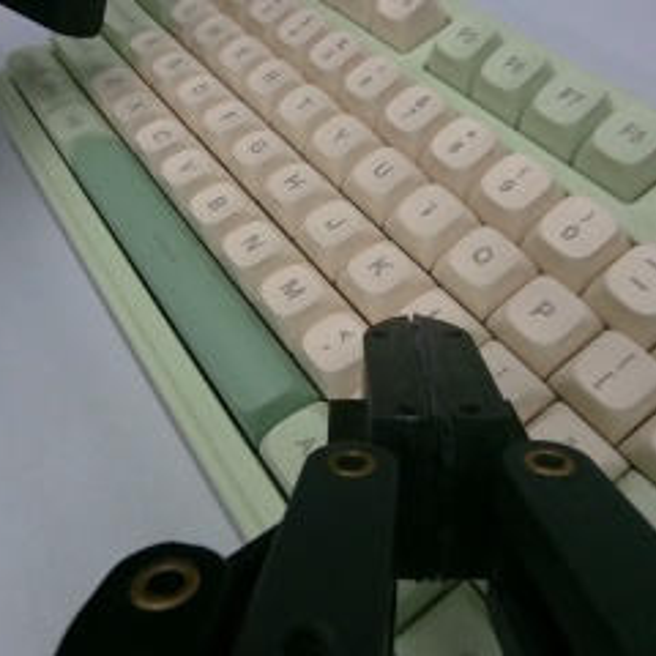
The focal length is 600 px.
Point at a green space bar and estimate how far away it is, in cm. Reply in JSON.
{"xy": [261, 386], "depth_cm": 12.9}
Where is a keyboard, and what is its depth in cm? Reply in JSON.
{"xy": [323, 168], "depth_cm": 16.4}
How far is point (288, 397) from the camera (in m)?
0.127
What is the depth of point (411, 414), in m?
0.075
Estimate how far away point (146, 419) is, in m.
0.161
